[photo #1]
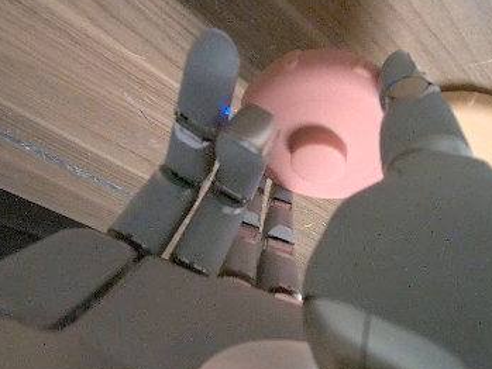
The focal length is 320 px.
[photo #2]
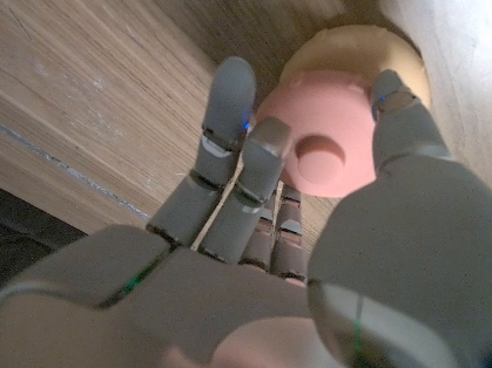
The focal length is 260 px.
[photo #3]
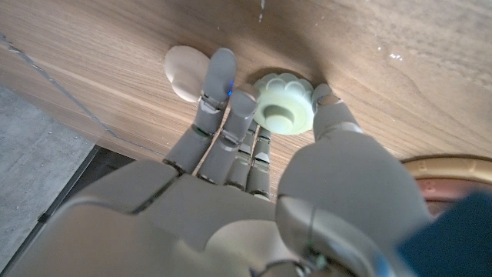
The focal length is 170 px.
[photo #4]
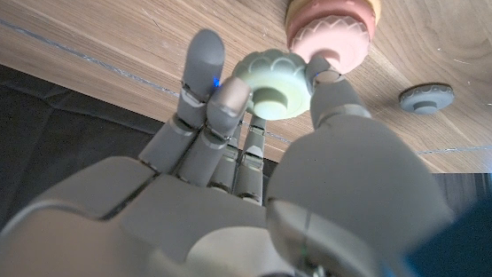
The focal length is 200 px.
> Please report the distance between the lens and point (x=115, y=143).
That's 59.2 centimetres.
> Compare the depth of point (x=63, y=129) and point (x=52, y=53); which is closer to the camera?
The closer one is point (x=52, y=53).
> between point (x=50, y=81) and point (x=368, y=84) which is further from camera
Point (x=50, y=81), I'd say.
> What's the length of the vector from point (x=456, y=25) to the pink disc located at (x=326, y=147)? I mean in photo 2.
~8.3 centimetres
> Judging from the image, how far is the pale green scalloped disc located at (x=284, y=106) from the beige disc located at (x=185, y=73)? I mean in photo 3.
About 8.3 centimetres, straight-line.
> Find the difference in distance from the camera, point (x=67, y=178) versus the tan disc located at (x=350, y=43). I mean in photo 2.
About 28.2 centimetres.
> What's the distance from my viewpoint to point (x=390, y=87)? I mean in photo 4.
I'd estimate 31.9 centimetres.
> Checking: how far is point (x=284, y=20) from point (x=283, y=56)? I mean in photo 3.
It comes to 2.2 centimetres.
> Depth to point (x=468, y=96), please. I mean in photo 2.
Point (x=468, y=96) sits about 13.9 centimetres away.
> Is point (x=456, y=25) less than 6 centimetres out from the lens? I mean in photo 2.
nope
